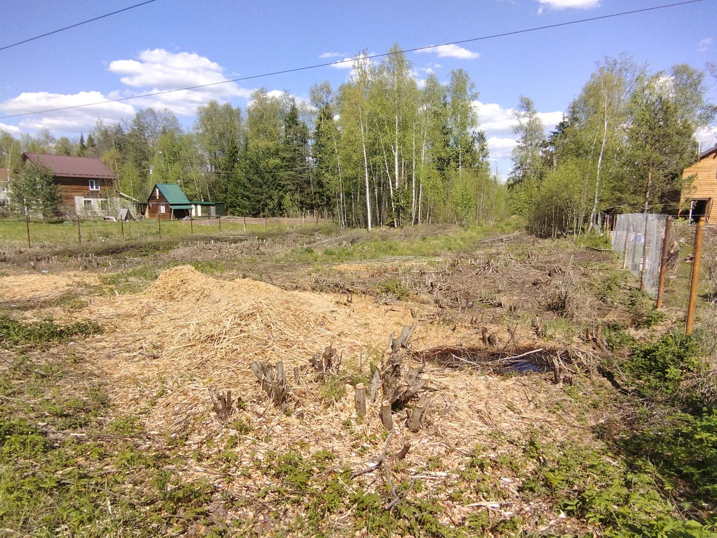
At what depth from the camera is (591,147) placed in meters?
25.0

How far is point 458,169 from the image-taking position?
126ft

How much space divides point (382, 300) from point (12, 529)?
705 cm

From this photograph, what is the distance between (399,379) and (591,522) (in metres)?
2.11

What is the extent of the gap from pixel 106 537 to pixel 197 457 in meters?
0.97

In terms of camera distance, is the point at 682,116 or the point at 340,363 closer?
the point at 340,363

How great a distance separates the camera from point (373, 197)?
3764 cm

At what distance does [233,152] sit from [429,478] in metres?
46.3

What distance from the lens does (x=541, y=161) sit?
3958cm

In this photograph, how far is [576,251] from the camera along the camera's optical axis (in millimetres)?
17168

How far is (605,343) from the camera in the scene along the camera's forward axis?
646cm

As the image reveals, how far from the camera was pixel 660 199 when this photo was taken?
2375cm

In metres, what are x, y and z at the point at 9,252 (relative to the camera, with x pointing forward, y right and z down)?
(14.67, -11.63, -0.54)

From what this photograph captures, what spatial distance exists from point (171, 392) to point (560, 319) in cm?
660

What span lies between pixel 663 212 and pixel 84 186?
158 ft

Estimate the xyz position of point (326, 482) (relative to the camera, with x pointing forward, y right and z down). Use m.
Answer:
(3.45, -0.25, 1.66)

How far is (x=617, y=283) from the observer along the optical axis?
10636 mm

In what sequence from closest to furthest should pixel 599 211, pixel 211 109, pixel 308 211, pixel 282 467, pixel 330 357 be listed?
1. pixel 282 467
2. pixel 330 357
3. pixel 599 211
4. pixel 308 211
5. pixel 211 109

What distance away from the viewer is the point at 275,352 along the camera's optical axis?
6.00m

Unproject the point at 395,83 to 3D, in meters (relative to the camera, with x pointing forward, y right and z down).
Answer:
(29.92, 2.48, -12.45)

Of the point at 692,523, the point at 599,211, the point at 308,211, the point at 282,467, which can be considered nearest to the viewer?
the point at 692,523

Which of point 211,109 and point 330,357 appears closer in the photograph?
point 330,357

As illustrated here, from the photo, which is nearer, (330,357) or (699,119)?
(330,357)
